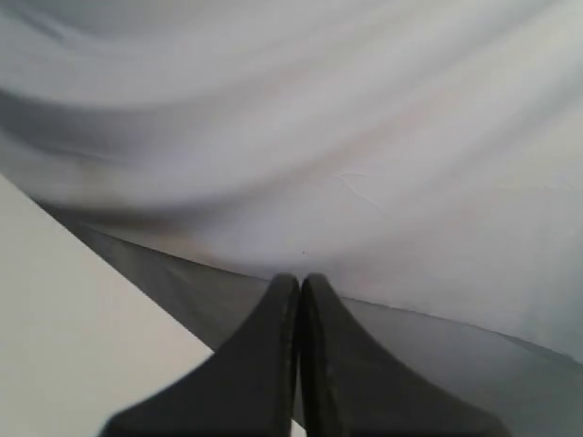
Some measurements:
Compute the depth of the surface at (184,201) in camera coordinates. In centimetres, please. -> 99.7 cm
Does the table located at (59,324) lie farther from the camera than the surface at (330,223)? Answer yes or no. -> No
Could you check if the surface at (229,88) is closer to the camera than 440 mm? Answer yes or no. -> No
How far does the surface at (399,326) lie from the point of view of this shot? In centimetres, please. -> 83.9 cm
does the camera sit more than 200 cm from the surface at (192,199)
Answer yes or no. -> No
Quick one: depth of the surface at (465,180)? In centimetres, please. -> 71.8 cm
